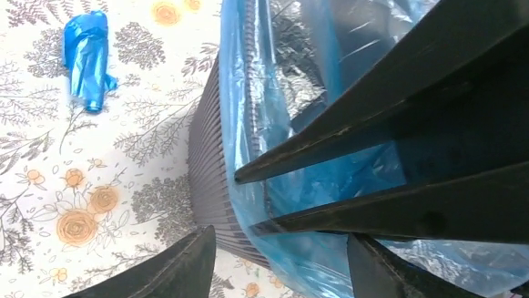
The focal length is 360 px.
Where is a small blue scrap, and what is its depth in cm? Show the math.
Location: (86, 46)
Edges: (81, 15), (96, 112)
Apparent span = √((96 − 81)² + (112 − 15)²) = 98 px
Real span ≈ 10.4 cm
Distance = focal length × real span / apparent span = 360 × 10.4 / 98 = 38.2 cm
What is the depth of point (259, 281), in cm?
47.5
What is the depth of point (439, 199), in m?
0.10
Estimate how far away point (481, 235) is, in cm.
9.6
